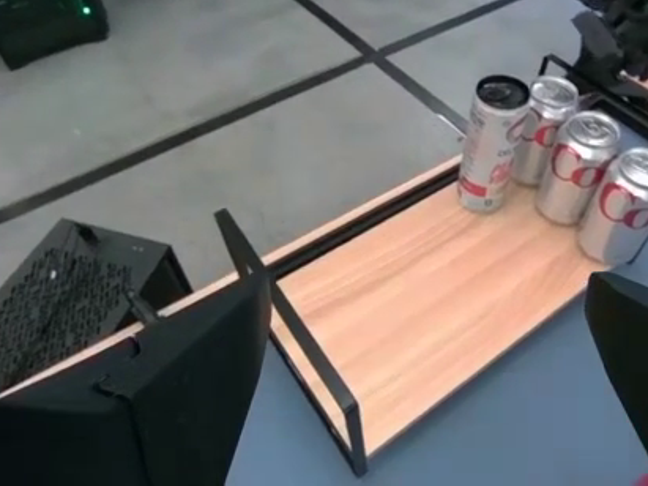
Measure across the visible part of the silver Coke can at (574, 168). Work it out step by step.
Actual size ≈ 13.1 cm
Edge pixels: (549, 219), (602, 114)
Size in pixels = √((602 - 549)² + (219 - 114)²) = 118 px
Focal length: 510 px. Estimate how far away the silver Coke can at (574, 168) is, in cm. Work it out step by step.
Depth = focal length · actual size / size in pixels = 510 · 13.1 / 118 = 56.6 cm
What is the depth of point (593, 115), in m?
0.552
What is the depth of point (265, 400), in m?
0.505
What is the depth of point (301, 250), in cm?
59.7
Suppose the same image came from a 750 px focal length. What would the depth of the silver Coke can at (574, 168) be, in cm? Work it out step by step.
Depth = focal length · actual size / size in pixels = 750 · 13.1 / 118 = 83.3 cm
